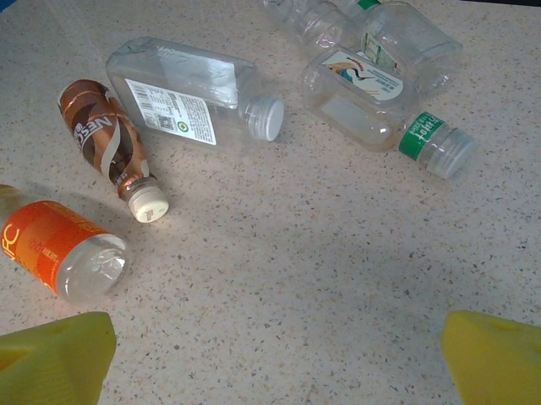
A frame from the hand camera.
After mirroring the image top-to-bottom, which would appear higher, the brown-labelled bottle at (106,136) or the orange-labelled bottle at (51,245)? Return JSON. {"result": "the orange-labelled bottle"}
Cropping away the half of the image without the orange-labelled bottle at (51,245), which half would be kept, right or left? Return JSON. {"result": "left"}
With a gradient filter shading the lower part of the frame, which of the brown-labelled bottle at (106,136) or the orange-labelled bottle at (51,245) receives heavier shading? Return JSON. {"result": "the orange-labelled bottle"}
